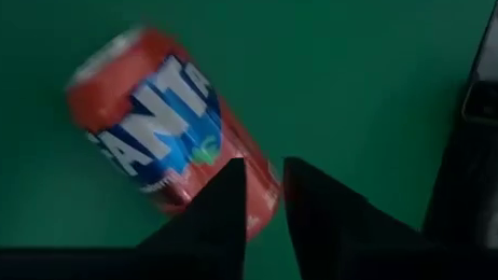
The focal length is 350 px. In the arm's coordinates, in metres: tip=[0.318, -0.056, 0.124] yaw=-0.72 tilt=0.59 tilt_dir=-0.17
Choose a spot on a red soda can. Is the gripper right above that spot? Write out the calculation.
Red soda can: at (151, 111)
Where the gripper would land: (190, 151)
Gap right in the picture ≈ -0.018 m
Gap up in the picture ≈ 0.019 m
Picture right, in the arm's axes = (cos(yaw), sin(yaw)) = (cos(-0.72), sin(-0.72)) = (0.752, -0.659)
Picture up, in the arm's axes = (-sin(yaw), cos(yaw)) = (0.659, 0.752)
Move = gap right × picture right + gap up × picture up = -0.018 × (0.752, -0.659) + 0.019 × (0.659, 0.752) = (-0.001, 0.026) m
New position = tip + move = (0.318, -0.056) + (-0.001, 0.026) = (0.317, -0.030) m
Distance to move = √((-0.001)² + 0.026²) = 0.026 m
Lined up (within 0.02 m)? 0.026 ≥ 0.02, so no
